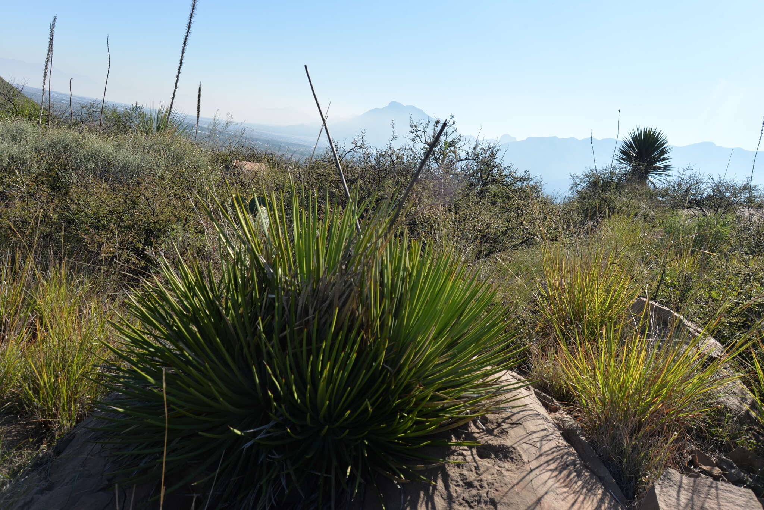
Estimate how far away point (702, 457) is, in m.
2.422
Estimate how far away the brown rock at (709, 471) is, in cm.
235.2
